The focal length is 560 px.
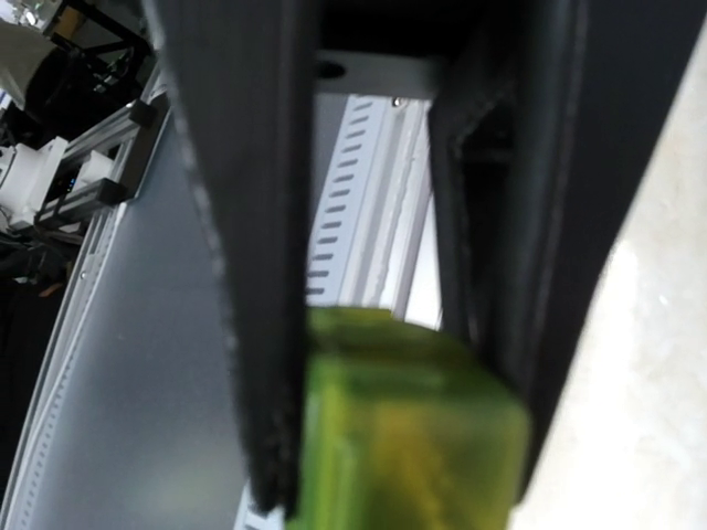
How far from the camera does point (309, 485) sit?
5.7 cm

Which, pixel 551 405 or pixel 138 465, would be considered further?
pixel 138 465

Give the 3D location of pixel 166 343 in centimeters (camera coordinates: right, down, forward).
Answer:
(-14.6, 6.3, 43.8)

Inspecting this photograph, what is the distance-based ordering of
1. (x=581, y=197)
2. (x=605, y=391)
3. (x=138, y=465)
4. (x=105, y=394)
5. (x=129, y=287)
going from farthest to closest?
(x=129, y=287), (x=105, y=394), (x=138, y=465), (x=605, y=391), (x=581, y=197)

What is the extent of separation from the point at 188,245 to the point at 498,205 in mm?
410

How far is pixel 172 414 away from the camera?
0.395 m

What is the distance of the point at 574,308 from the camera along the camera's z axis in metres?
0.064

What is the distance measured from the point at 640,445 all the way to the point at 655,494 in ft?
0.059

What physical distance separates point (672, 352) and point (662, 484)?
0.155 ft

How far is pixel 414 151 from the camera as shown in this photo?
0.318m

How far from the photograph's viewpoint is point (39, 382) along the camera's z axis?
0.626 m

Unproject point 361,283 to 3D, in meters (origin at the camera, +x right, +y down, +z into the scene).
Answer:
(0.008, 0.010, 0.308)

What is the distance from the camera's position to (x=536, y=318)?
0.207ft

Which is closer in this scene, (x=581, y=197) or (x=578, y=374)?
(x=581, y=197)

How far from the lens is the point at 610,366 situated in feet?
0.662

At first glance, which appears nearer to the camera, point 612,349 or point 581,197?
point 581,197

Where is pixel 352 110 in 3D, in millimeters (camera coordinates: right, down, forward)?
(3, -105, 375)

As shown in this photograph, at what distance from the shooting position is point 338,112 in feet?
1.272

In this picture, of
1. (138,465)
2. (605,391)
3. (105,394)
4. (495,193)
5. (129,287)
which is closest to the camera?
(495,193)

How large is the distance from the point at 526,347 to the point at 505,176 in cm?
4.4

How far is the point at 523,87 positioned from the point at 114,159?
777 millimetres

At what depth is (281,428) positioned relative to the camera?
6.2 centimetres

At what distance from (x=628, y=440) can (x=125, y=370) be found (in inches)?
16.32
